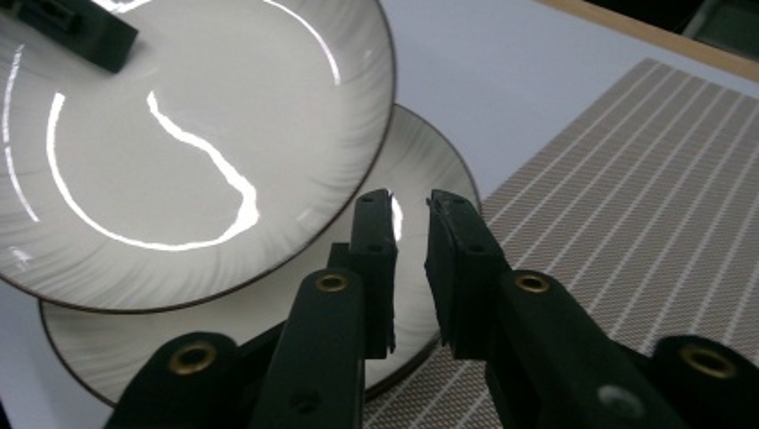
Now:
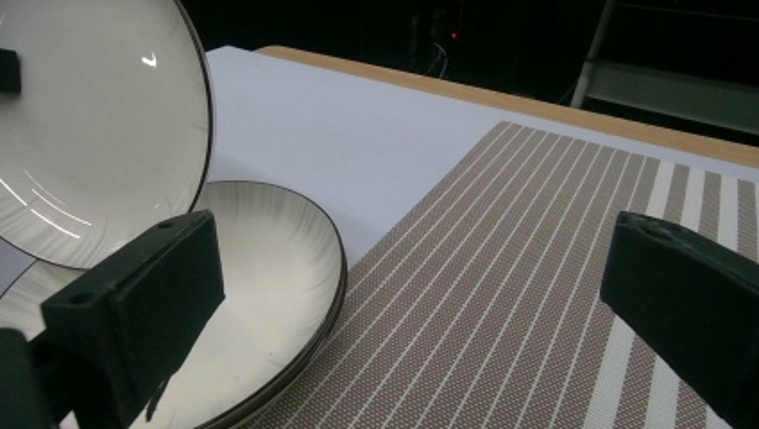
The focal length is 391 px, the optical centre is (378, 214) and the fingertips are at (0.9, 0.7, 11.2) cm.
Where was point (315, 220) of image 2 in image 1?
[451, 164]
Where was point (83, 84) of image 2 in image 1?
out of view
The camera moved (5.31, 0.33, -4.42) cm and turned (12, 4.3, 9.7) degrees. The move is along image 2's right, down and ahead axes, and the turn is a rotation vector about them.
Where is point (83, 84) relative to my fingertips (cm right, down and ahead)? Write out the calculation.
Same point in image 1: out of view, so can't triangulate
Depth ≈ 21.8 cm
Right of the camera ≈ -16.7 cm
Down from the camera ≈ -7.3 cm
From the fingertips = (right, down, depth) - fingertips = (-16.7, -7.3, 21.8) - (0.9, 0.7, 11.2) = (-17.6, -8.0, 10.6) cm
Would closing now pinch that exact spot? no
